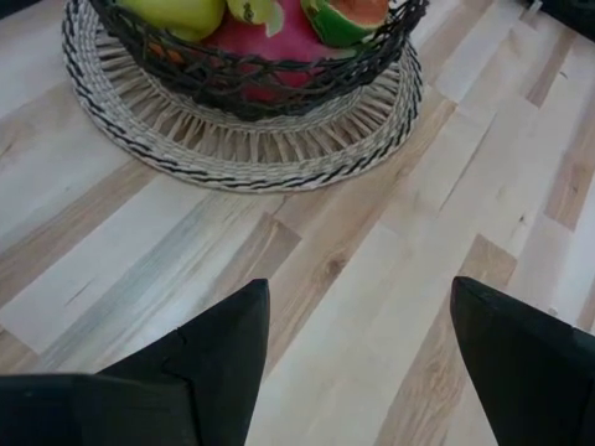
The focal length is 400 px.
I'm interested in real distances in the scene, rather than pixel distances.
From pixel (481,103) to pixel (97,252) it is 44 centimeters.
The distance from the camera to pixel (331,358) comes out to 30 centimeters.
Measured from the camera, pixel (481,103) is 47 centimeters away.
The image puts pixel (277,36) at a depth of 31 centimeters.
